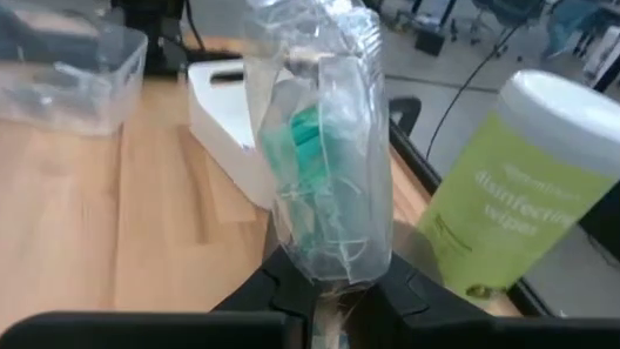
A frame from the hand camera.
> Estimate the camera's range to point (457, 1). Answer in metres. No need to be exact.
About 4.7 meters
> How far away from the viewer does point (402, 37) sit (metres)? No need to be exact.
About 4.4 meters
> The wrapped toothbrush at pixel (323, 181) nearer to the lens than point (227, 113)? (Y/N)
Y
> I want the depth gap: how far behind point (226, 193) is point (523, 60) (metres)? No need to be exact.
About 4.3 meters
